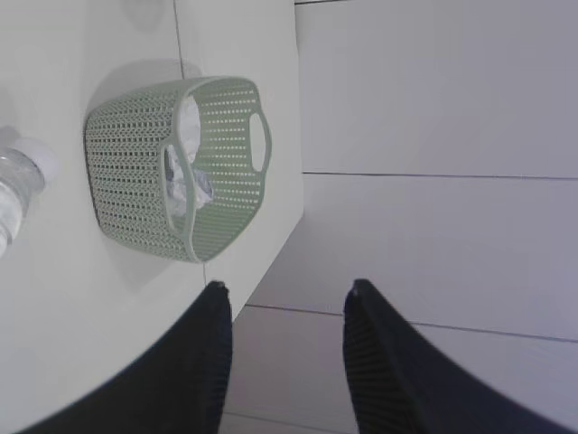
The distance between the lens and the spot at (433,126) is 1.004 metres.
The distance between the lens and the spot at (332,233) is 1.133 metres.
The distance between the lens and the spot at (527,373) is 1.105 metres.
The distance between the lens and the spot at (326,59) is 1.028 metres.
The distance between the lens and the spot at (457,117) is 0.987 metres.
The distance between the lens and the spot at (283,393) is 1.299 metres.
